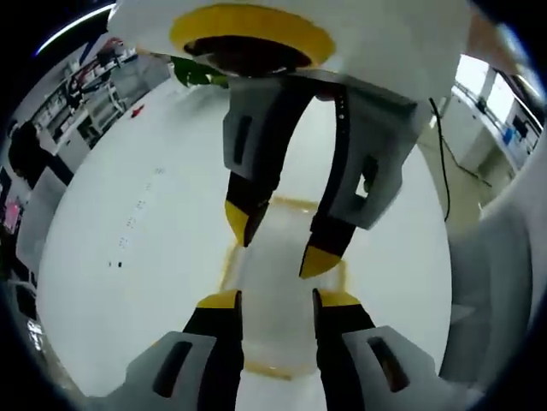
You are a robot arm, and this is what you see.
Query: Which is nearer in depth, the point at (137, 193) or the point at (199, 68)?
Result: The point at (137, 193)
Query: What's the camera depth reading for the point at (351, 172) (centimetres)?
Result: 7.2 cm
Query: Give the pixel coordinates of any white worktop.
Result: (128, 257)
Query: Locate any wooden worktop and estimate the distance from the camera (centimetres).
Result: This photo doesn't show any wooden worktop.
